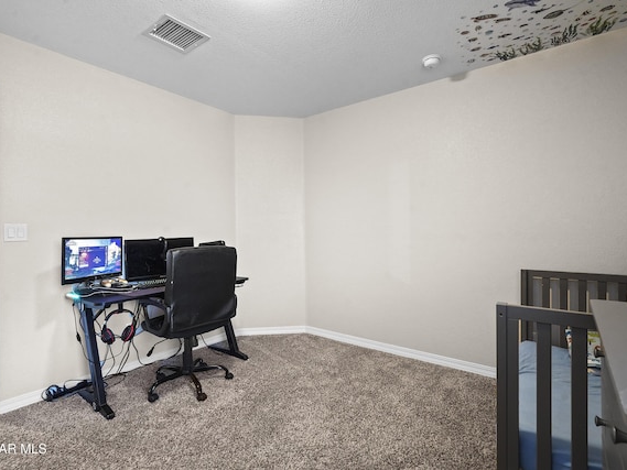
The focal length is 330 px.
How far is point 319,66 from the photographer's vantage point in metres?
2.56

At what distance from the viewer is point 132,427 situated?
197 cm

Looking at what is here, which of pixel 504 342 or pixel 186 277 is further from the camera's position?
pixel 186 277

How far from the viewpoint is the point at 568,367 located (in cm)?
172

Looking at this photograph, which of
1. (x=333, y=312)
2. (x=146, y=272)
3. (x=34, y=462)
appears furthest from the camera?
(x=333, y=312)

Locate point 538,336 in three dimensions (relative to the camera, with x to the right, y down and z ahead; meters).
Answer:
(0.77, 0.35, 1.10)

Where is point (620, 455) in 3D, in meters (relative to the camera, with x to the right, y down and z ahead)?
(0.73, 0.53, 0.76)

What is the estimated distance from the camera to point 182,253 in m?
2.19

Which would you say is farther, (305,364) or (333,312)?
(333,312)

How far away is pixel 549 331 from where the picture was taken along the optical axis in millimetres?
1095

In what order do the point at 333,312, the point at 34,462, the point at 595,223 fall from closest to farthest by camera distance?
the point at 34,462 < the point at 595,223 < the point at 333,312

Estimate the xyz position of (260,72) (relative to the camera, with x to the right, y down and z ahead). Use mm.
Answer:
(-423, -1313, 2658)

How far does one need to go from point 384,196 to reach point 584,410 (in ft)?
7.68

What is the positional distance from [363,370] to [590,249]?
6.17 feet

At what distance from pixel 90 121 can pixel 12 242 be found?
1023 millimetres

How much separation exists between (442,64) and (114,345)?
3435 mm

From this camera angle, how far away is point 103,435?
6.24 feet

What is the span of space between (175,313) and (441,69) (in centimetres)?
271

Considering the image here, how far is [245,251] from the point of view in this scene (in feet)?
12.0

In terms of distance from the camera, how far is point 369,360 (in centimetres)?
293

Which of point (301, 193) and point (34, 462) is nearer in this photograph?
point (34, 462)

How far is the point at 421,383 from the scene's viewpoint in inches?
96.8

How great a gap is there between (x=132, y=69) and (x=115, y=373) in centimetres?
244
